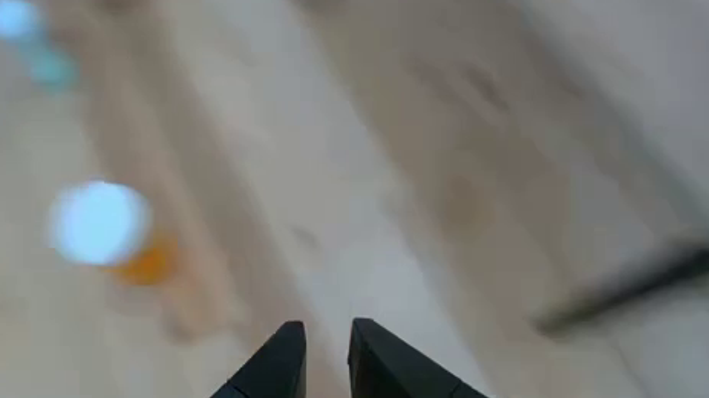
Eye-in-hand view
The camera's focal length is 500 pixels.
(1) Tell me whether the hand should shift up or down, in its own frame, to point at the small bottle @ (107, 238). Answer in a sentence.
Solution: Shift down.
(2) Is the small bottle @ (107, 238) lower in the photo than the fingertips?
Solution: No.
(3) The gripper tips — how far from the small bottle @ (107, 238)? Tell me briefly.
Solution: approx 17.7 centimetres
